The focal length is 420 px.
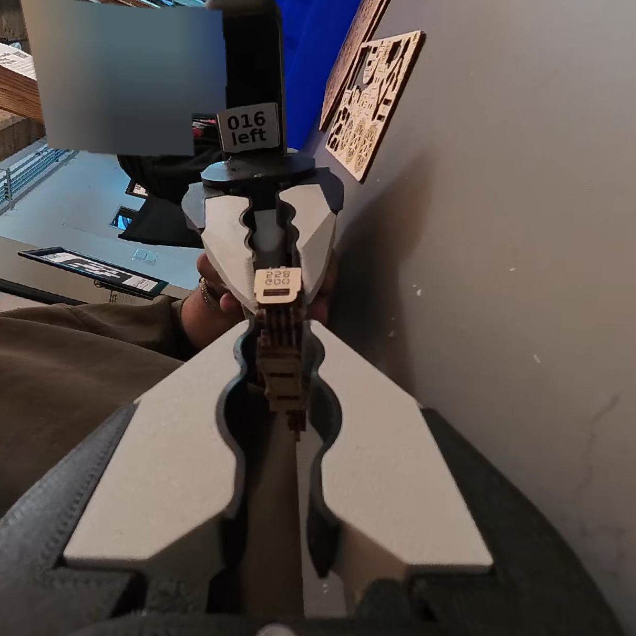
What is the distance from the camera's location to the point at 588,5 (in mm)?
149

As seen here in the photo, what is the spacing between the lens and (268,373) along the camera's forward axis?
159mm

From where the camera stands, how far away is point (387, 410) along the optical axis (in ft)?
0.30

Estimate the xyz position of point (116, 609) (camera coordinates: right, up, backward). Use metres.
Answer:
(-0.028, -0.040, -0.052)

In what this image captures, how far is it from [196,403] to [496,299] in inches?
4.03

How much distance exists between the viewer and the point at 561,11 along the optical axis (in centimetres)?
16.2

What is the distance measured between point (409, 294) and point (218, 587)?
0.20 meters

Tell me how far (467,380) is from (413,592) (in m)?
0.09

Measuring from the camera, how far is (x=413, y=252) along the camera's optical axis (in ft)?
0.69

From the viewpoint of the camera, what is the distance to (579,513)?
0.10m

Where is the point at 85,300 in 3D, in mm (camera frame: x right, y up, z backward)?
(-570, 35, -993)

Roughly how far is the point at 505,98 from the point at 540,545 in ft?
0.54

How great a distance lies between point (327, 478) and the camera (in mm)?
74

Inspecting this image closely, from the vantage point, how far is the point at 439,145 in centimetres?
21.8

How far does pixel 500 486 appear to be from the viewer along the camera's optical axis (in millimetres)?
76

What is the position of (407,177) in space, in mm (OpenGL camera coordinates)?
(46, 73, -244)
